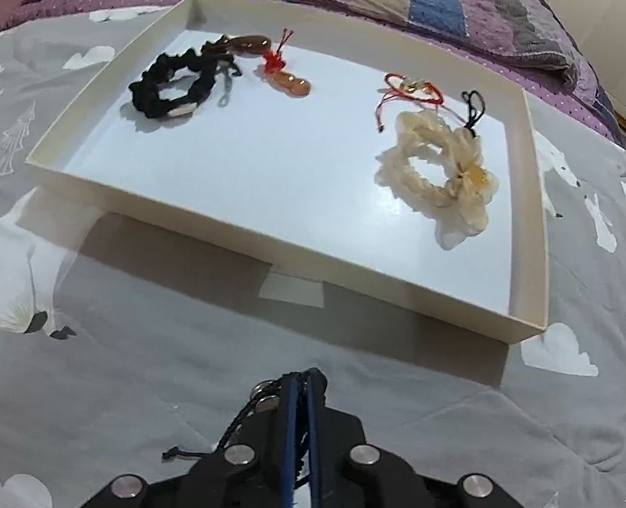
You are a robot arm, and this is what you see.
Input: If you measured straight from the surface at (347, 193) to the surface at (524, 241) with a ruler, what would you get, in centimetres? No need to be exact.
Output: 13 cm
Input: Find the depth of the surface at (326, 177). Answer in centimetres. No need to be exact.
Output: Roughly 23 cm.
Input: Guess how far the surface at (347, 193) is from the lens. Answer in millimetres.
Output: About 228 mm from the camera.
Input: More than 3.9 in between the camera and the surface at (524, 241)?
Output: Yes.
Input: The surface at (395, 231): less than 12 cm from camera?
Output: No.
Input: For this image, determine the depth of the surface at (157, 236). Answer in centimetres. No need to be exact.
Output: That's 20 cm.
